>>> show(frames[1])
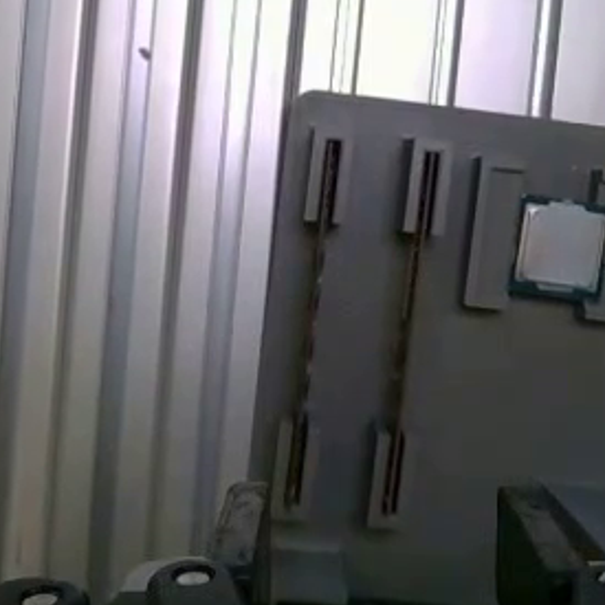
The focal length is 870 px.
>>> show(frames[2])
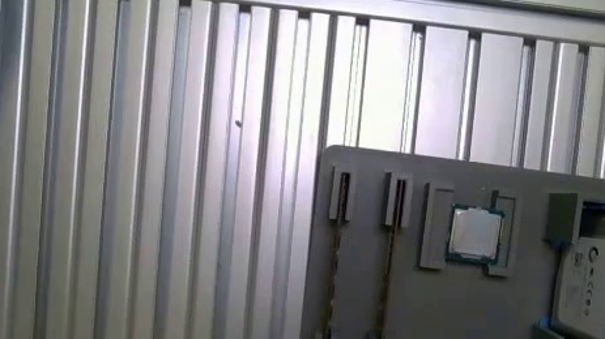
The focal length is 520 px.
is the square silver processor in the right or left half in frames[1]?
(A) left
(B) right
B
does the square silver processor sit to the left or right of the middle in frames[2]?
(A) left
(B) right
B
